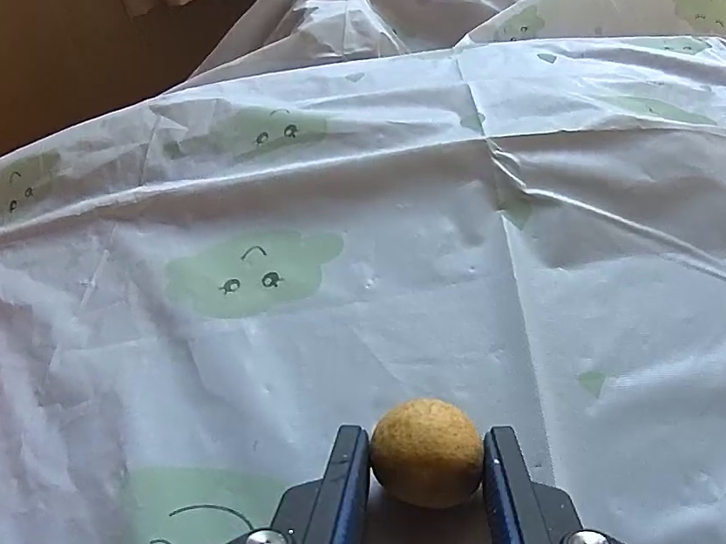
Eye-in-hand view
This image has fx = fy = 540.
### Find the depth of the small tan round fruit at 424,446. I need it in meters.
About 0.111 meters.

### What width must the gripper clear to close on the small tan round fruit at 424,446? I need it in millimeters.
Probably around 25 millimeters.

